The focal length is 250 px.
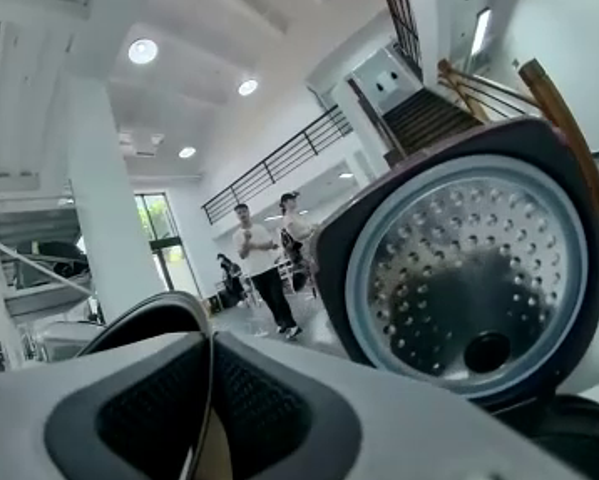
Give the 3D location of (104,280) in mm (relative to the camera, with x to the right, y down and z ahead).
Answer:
(-790, 197, 845)

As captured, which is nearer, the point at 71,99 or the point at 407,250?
the point at 407,250

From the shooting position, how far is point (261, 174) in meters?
6.447

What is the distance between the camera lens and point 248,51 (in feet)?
15.877

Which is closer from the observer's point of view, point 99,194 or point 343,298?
point 343,298

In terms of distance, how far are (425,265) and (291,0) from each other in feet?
21.133

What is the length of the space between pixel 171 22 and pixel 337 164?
4.472 meters

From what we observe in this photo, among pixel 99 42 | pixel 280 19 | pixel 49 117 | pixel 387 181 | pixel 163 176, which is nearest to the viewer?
pixel 387 181

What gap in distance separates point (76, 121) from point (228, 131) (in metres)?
6.099

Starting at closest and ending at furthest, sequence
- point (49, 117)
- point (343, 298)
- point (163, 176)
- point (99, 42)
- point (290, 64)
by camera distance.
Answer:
point (343, 298), point (99, 42), point (49, 117), point (290, 64), point (163, 176)

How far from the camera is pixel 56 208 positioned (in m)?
0.884

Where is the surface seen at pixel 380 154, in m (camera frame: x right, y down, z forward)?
(0.726, -0.711, 2.192)

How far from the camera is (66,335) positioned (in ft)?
2.648

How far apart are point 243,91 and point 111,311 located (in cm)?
614.0

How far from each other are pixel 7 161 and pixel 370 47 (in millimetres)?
6593

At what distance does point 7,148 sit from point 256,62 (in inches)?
228.69

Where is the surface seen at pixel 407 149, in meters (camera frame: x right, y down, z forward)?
(1.746, -1.346, 3.931)

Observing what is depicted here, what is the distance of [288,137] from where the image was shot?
5.925 meters

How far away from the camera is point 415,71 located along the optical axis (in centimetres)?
471.3

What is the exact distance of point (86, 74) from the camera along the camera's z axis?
95.7 cm

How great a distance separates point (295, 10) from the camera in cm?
448.6

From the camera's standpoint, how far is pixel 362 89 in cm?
531.6

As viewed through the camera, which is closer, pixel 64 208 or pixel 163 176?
pixel 64 208
